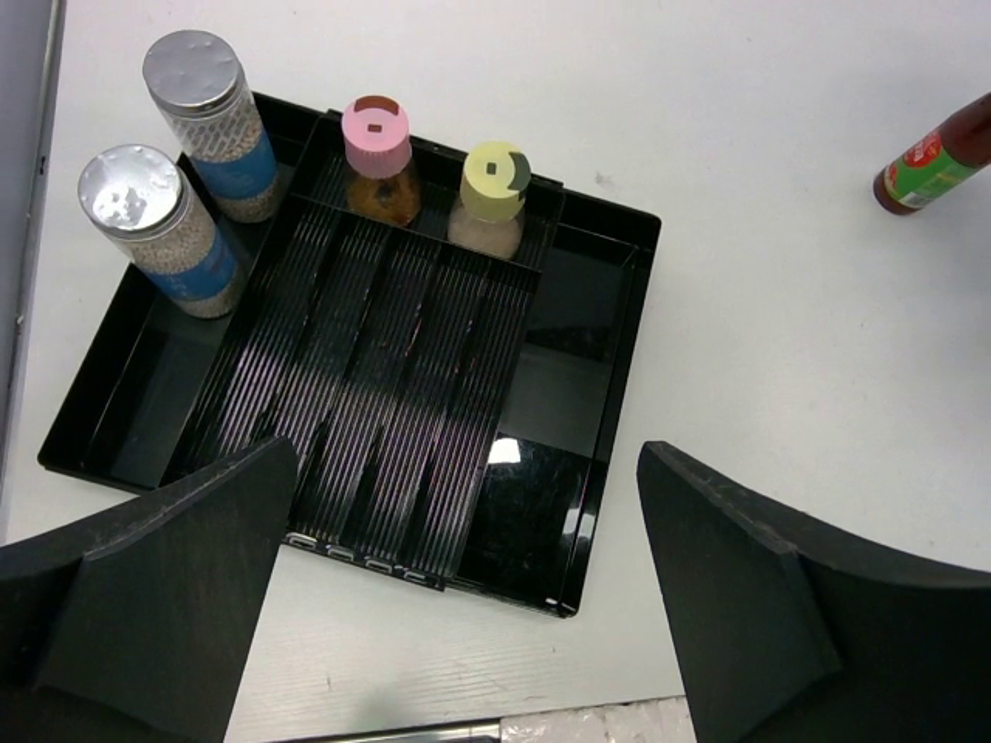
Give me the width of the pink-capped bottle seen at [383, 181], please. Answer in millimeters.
Approx. 46 millimeters

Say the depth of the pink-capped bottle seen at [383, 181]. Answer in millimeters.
Approx. 449 millimeters

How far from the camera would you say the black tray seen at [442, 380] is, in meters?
Approx. 0.479 meters

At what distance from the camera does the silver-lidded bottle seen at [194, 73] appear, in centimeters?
Approx. 37.0 centimeters

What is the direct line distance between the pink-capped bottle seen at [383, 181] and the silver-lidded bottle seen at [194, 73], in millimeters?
Approx. 137 millimeters

